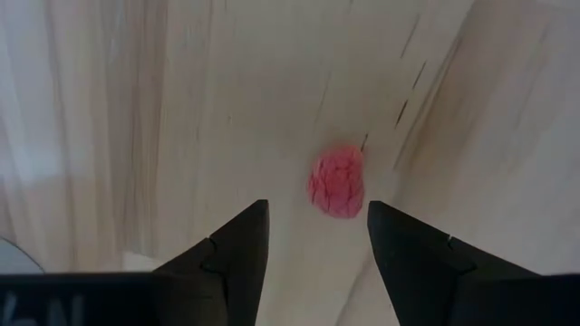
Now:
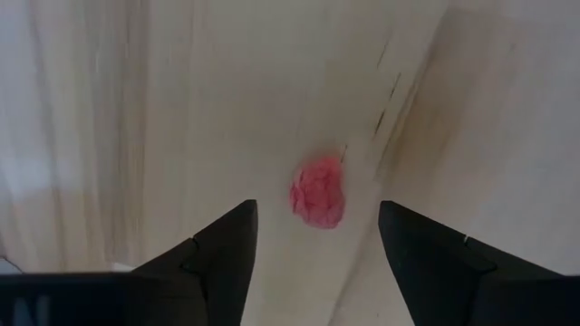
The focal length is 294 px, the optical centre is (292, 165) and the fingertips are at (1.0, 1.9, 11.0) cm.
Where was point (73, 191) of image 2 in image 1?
[85, 179]
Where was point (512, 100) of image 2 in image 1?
[539, 92]
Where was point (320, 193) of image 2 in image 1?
[341, 182]
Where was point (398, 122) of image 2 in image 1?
[421, 112]
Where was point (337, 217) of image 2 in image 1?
[357, 207]
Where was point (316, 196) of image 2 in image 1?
[337, 186]
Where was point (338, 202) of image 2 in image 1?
[359, 191]
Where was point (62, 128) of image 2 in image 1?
[75, 115]
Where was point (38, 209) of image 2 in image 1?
[48, 196]
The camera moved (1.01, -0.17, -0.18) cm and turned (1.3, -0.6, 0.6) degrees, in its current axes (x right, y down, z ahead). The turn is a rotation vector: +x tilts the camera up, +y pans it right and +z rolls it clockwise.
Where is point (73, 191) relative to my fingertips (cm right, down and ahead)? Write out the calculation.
Same point in image 1: (85, 179)
Lens distortion: small
Corrected for the turn = (85, 179) rotated by (-1.3, 0.6, -0.6) degrees = (89, 188)
Shift in x = 89 - 73 = 16 px
Pixels from centre = 89 - 292 = -203 px
Depth = (focal length · move right - pixels from centre · move ahead) / shift = (294 · 1.01 - (-203) · (-0.18)) / 16 = (296.94 - 36.54) / 16 = 260.4 / 16 = 16.3 cm
Right of the camera = (x - centre x) · depth / focal length = (73 - 292) · 16.3 / 294 = -12.1 cm
Down from the camera = (y - centre y) · depth / focal length = (191 - 165) · 16.3 / 294 = 1.4 cm
Offset = (right, down, depth) - fingertips = (-12.1, 1.4, 16.3) - (1.0, 1.9, 11.0) = (-13.1, -0.5, 5.3) cm
Between the fingers? no
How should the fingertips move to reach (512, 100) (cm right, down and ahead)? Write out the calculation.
Same point in image 1: (539, 92)
Lens distortion: small
Corrected for the turn = (539, 92) rotated by (-1.3, 0.6, -0.6) degrees = (542, 96)
Shift in x = 542 - 512 = 30 px
Pixels from centre = 542 - 292 = 250 px
Depth = (focal length · move right - pixels from centre · move ahead) / shift = (294 · 1.01 - 250 · (-0.18)) / 30 = (296.94 - (-45)) / 30 = 341.94 / 30 = 11.4 cm
Right of the camera ≈ 8.7 cm
Down from the camera ≈ -2.6 cm
Offset = (right, down, depth) - fingertips = (8.7, -2.6, 11.4) - (1.0, 1.9, 11.0) = (7.7, -4.5, 0.4) cm
Between the fingers? no
